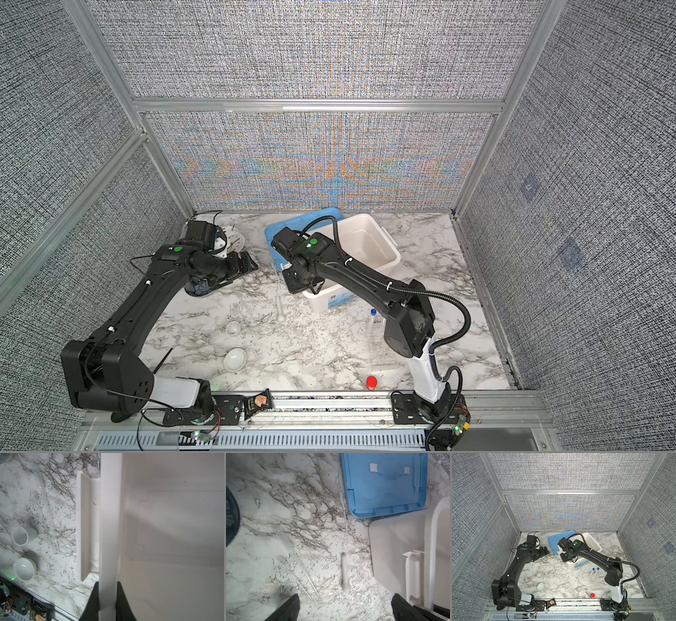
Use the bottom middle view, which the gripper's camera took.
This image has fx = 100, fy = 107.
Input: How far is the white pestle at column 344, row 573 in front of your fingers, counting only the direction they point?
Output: 14.6 cm
